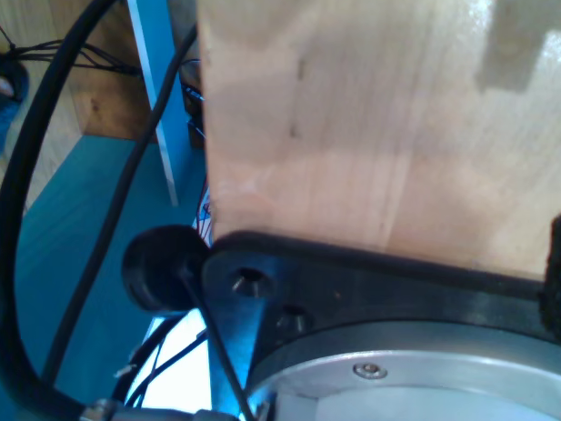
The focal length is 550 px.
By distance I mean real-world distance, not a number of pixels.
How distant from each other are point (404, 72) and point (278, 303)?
6.9 centimetres

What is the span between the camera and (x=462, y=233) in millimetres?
122

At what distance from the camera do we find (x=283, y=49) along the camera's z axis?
0.325 ft

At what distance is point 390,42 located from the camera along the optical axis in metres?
0.095

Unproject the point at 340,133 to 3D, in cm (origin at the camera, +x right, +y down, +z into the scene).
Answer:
(1.2, -1.5, 10.9)

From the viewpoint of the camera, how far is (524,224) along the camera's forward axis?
117 millimetres

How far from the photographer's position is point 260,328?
15.2 cm

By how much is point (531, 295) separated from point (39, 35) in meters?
1.174

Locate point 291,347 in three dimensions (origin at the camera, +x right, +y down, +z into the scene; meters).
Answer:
(0.003, 0.036, 0.145)

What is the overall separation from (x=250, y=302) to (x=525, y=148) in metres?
0.076

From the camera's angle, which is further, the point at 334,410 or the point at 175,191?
the point at 175,191

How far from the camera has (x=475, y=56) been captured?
9.4 cm

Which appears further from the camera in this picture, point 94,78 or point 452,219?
point 94,78

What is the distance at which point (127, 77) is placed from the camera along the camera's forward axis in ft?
3.659

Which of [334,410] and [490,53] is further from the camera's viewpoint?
[334,410]

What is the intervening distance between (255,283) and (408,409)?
48 millimetres

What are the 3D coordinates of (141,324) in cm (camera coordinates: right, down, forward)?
(-25.0, 20.4, 99.9)

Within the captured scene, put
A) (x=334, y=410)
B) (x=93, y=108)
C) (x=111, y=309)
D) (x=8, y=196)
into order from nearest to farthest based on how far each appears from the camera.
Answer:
(x=334, y=410) → (x=8, y=196) → (x=111, y=309) → (x=93, y=108)

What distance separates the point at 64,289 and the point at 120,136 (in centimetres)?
35.4

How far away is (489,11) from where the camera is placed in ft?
0.290

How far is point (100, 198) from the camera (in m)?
1.200

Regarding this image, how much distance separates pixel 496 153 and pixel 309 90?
0.038 meters

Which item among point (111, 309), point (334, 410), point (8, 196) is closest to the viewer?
point (334, 410)
